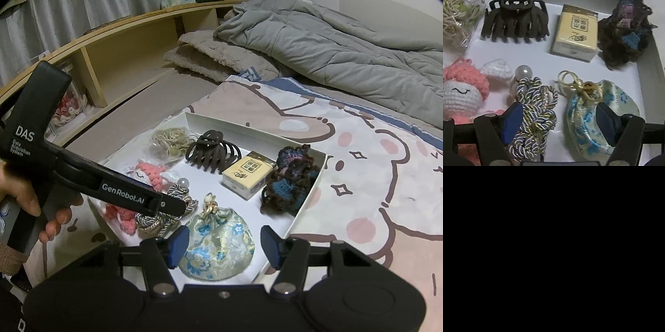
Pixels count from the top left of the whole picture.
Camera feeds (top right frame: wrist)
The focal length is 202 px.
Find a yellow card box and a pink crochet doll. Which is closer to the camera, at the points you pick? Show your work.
Yellow card box: at (575, 33), depth: about 25.6 cm
Pink crochet doll: at (463, 91), depth: about 16.4 cm
Comparison: 16.4 < 25.6
Answer: pink crochet doll
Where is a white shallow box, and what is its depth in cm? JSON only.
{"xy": [652, 51], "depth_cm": 25.4}
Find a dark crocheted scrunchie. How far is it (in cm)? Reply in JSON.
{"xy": [627, 29], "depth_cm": 25.0}
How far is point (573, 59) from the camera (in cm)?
26.6
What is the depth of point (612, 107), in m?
0.21
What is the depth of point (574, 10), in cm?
27.9
